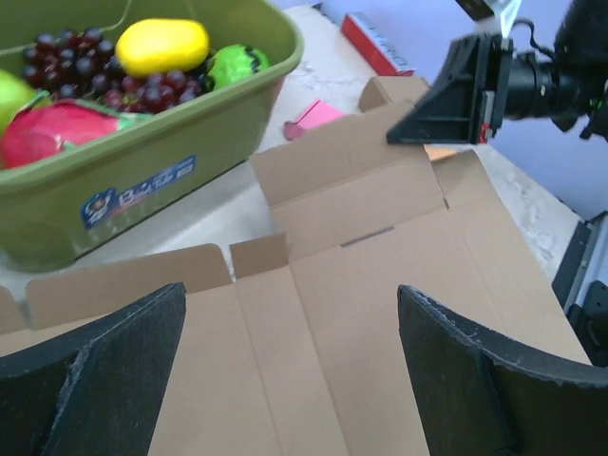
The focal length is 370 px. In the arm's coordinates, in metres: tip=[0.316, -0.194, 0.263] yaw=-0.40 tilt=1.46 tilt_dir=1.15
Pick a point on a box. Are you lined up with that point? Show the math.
Box: pixel (290, 366)
Spot straight below the gripper: (232, 405)
Gap right in the picture ~ 0.052 m
Gap up in the picture ~ 0.037 m
Picture right, in the arm's axes = (cos(yaw), sin(yaw)) = (cos(-0.40), sin(-0.40)) = (0.921, -0.389)
Picture up, in the arm's axes = (-sin(yaw), cos(yaw)) = (0.389, 0.921)
Move = gap right * picture right + gap up * picture up = 0.052 * (0.921, -0.389) + 0.037 * (0.389, 0.921) = (0.062, 0.014) m
Target = tip + move = (0.316, -0.194) + (0.062, 0.014) = (0.378, -0.180) m
Distance to move = sqrt(0.062**2 + 0.014**2) = 0.064 m
Lined up (within 0.02 m)? 0.064 >= 0.02, so no
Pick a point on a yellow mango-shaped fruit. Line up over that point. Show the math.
Yellow mango-shaped fruit: pixel (155, 45)
Spot straight below the gripper: (232, 405)
Gap right in the picture ~ -0.137 m
Gap up in the picture ~ 0.340 m
Picture right, in the arm's axes = (cos(yaw), sin(yaw)) = (cos(-0.40), sin(-0.40)) = (0.921, -0.389)
Picture up, in the arm's axes = (-sin(yaw), cos(yaw)) = (0.389, 0.921)
Move = gap right * picture right + gap up * picture up = -0.137 * (0.921, -0.389) + 0.340 * (0.389, 0.921) = (0.006, 0.366) m
Target = tip + move = (0.316, -0.194) + (0.006, 0.366) = (0.322, 0.172) m
Distance to move = sqrt(0.006**2 + 0.366**2) = 0.366 m
Already lined up (within 0.02 m)? 0.366 >= 0.02, so no
